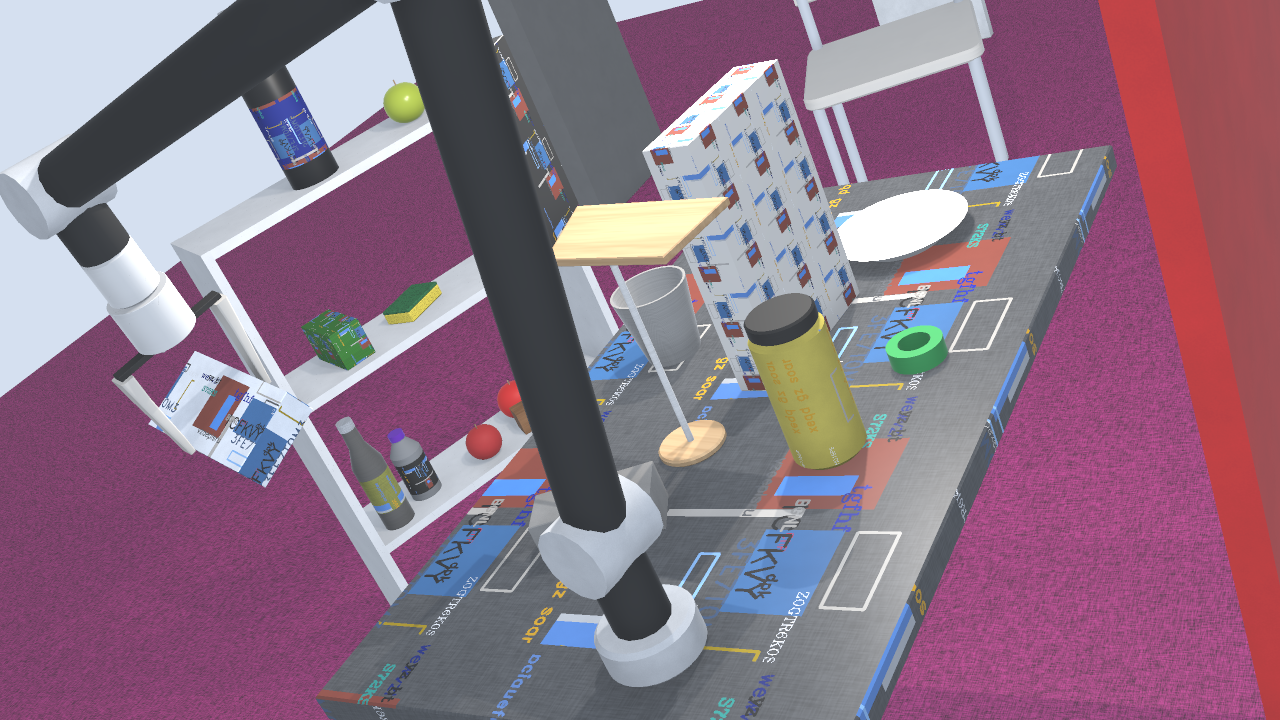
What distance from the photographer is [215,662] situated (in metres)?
3.00

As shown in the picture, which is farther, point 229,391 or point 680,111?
point 680,111

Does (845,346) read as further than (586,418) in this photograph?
Yes

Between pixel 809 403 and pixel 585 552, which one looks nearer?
pixel 585 552

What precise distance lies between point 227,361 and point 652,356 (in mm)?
3713

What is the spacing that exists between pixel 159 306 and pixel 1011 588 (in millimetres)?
1530

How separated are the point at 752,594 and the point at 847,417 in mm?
186

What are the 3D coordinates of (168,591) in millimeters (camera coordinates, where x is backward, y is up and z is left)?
(-3373, -583, 1187)

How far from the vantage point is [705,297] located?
1.30m

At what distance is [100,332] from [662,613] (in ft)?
16.69

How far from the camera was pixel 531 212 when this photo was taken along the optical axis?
82.6cm

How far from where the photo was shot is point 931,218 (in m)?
1.51

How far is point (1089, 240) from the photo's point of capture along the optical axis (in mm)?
3106

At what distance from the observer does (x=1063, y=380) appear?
2.68m

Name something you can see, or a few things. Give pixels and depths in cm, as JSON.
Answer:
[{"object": "plate", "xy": [902, 225], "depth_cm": 152.4}]

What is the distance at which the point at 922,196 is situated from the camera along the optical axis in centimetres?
153.8

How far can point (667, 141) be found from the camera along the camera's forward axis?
1229mm

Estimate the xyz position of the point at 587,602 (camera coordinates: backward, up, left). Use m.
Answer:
(-1.147, -0.208, 0.045)
